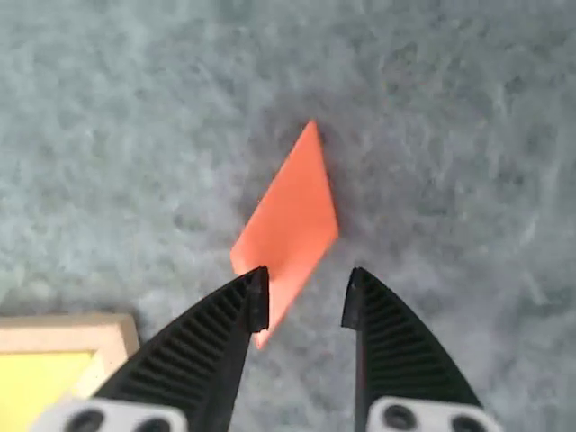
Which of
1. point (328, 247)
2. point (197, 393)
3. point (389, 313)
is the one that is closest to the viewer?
point (197, 393)

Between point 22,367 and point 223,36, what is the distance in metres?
0.14

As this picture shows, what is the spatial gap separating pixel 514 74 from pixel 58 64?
0.14 meters

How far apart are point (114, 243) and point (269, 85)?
0.249 ft

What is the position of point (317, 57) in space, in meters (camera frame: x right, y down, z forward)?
(0.006, -0.047, 0.120)

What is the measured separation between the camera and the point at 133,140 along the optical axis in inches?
5.21

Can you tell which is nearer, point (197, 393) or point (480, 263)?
point (197, 393)

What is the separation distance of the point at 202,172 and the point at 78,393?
9.5 cm

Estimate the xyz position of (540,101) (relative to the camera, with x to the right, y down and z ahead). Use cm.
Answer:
(7.0, -3.3, 11.6)

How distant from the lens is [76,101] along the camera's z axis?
0.431 ft

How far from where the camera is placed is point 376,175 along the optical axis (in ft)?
0.41

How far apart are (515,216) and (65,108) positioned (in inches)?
5.77

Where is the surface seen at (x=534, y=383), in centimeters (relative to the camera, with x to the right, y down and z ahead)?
(8.0, 5.7, 13.8)

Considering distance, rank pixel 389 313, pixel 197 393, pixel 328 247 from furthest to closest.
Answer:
pixel 328 247
pixel 389 313
pixel 197 393

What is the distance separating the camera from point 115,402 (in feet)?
0.25

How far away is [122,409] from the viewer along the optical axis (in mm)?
74

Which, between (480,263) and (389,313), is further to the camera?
(480,263)

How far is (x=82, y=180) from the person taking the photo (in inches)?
5.42

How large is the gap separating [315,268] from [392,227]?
0.03 meters

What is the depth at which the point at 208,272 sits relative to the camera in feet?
0.46

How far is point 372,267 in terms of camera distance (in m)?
0.13

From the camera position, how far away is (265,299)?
0.12m

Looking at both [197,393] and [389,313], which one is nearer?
[197,393]
